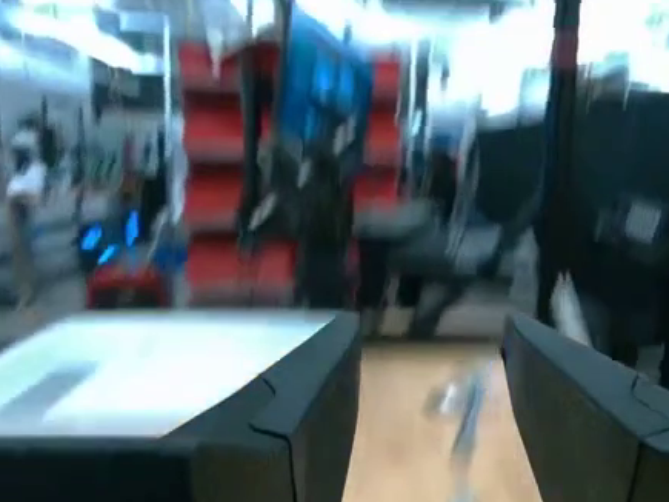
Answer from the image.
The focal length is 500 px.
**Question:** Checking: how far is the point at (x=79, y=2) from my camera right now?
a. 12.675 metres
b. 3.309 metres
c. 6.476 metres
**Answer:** b. 3.309 metres

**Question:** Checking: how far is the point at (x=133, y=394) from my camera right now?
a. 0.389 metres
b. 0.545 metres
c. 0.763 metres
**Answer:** b. 0.545 metres

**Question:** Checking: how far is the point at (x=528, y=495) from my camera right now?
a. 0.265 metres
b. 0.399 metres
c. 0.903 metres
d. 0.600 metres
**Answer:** b. 0.399 metres

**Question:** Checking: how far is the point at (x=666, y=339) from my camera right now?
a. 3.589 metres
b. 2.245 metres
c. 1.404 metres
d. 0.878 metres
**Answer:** d. 0.878 metres

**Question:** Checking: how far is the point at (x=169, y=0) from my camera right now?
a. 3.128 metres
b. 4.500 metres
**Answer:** a. 3.128 metres

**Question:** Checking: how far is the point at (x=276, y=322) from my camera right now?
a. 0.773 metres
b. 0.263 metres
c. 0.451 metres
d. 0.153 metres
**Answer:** a. 0.773 metres

